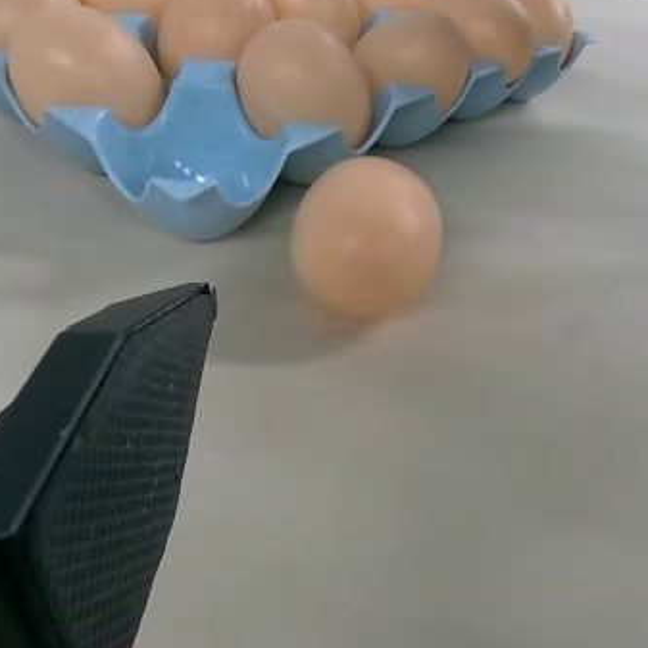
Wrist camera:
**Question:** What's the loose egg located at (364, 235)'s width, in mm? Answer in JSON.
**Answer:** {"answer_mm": 40}

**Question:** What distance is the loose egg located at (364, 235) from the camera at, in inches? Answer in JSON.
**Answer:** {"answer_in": 7.4}

